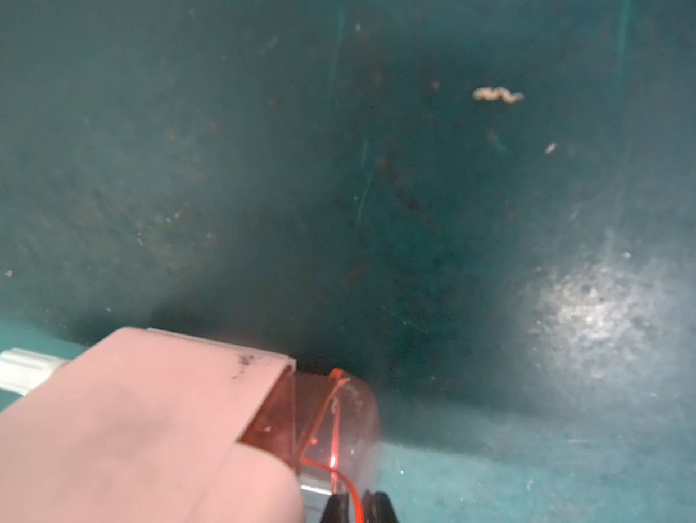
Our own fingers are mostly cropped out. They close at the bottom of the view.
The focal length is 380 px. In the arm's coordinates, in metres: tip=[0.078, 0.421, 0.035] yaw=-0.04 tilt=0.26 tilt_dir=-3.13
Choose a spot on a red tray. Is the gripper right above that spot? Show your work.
Red tray: at (324, 416)
Going straight down, the gripper lands at: (355, 479)
Offset right in the picture ≈ -0.009 m
Offset up in the picture ≈ 0.019 m
Picture right, in the arm's axes = (cos(yaw), sin(yaw)) = (cos(-0.04), sin(-0.04)) = (0.999, -0.040)
Picture up, in the arm's axes = (-sin(yaw), cos(yaw)) = (0.040, 0.999)
Move = offset right * picture right + offset up * picture up = -0.009 * (0.999, -0.040) + 0.019 * (0.040, 0.999) = (-0.008, 0.019) m
Target = tip + move = (0.078, 0.421) + (-0.008, 0.019) = (0.070, 0.440) m
Length of the move = sqrt((-0.008)^2 + 0.019^2) = 0.021 m
Lined up (within 0.02 m)? 0.021 >= 0.02, so no
